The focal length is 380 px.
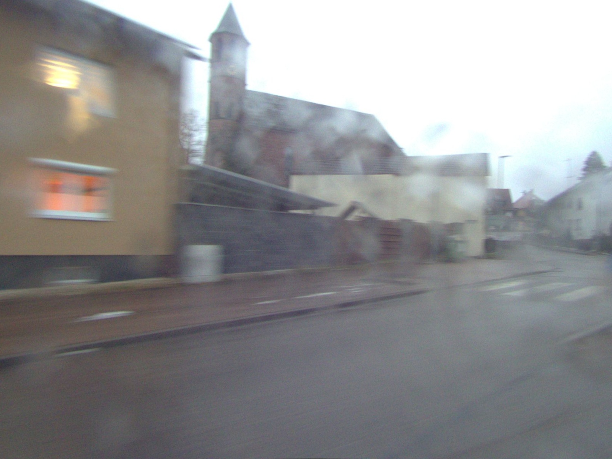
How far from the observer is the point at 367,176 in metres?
27.3

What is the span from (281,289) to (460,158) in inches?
854

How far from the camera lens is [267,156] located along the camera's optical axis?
68166 mm

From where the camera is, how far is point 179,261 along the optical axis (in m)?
10.1

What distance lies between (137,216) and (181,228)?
3.85ft

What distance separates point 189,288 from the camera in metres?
9.11

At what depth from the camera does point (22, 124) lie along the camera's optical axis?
840 centimetres

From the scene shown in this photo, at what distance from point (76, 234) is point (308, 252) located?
6.96m

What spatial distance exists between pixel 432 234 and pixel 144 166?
44.9 ft

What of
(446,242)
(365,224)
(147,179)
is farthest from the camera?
(446,242)

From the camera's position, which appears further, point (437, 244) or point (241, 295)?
point (437, 244)

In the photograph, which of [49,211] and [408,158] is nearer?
[49,211]

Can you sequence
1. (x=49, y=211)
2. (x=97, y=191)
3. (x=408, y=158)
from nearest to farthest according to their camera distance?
(x=49, y=211)
(x=97, y=191)
(x=408, y=158)

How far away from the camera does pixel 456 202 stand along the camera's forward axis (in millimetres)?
24609

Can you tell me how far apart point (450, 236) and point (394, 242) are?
3.58m

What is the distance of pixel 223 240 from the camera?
11.0 m

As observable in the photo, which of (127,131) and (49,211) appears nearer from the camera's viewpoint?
(49,211)

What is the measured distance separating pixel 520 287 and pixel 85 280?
36.0 feet

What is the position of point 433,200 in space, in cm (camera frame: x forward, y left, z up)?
(2522, -862, 187)

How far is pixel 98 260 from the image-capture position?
949cm

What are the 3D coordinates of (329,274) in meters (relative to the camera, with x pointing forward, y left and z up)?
(11.58, -0.72, -1.32)

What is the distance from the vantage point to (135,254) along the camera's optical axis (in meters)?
10.0

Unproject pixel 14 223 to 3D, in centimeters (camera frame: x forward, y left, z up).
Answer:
(836, 631, 12)
